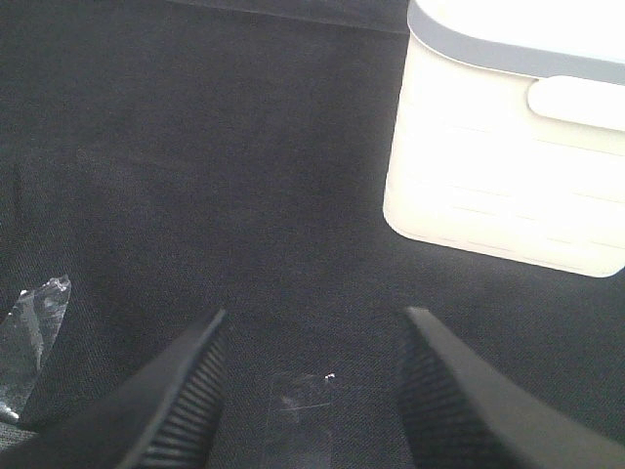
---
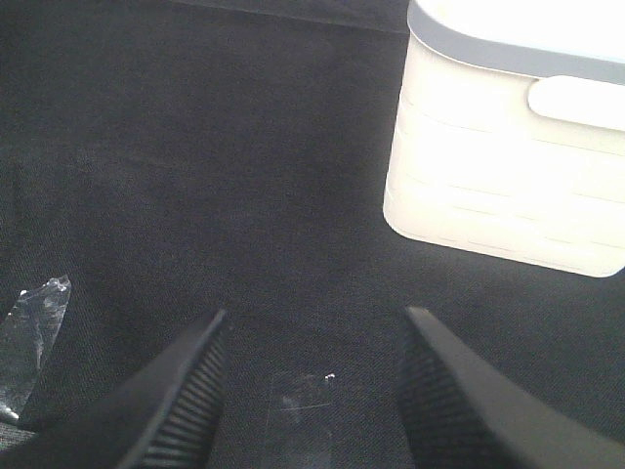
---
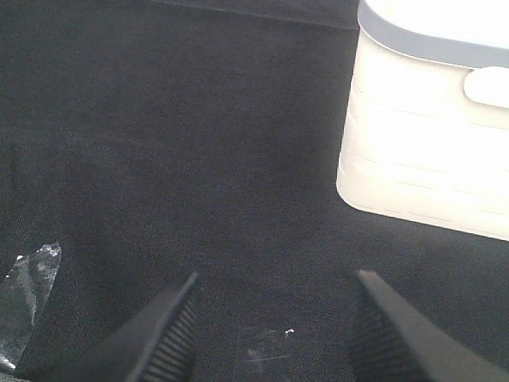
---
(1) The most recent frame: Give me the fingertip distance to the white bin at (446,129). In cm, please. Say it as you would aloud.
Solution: twenty-five centimetres
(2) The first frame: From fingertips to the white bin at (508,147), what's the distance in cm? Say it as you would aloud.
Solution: twenty-five centimetres
